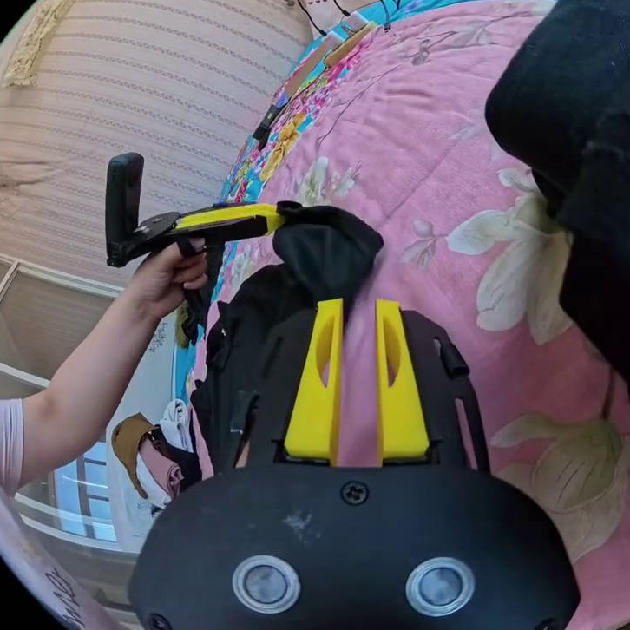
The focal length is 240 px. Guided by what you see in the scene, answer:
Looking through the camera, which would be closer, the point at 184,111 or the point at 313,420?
the point at 313,420

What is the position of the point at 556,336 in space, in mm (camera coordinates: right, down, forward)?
(104, 11, 71)

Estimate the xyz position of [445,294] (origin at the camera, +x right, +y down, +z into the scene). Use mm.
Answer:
(72, -11, 122)

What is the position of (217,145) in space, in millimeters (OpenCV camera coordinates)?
(-600, -947, 1155)

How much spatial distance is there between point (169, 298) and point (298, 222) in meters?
0.166

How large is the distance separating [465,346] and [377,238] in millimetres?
100

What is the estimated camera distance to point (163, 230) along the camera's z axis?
0.666 feet

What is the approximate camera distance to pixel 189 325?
929mm

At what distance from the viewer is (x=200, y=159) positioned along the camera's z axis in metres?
1.186

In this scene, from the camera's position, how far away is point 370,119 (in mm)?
217

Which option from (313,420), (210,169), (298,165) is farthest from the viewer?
(210,169)

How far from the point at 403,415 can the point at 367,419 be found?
9.6 centimetres

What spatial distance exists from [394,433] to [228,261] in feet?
2.200

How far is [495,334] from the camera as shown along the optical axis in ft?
0.312

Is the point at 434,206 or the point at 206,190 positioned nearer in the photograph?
the point at 434,206

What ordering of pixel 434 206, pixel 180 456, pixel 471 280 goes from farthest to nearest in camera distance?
1. pixel 180 456
2. pixel 434 206
3. pixel 471 280

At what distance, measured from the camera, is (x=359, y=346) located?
6.76 inches

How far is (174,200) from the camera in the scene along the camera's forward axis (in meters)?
1.313

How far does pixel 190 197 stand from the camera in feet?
4.369

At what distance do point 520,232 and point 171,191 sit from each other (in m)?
1.702

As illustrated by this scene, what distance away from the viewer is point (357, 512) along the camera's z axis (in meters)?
0.042

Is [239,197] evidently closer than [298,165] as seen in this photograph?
No

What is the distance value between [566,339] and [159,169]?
5.688ft
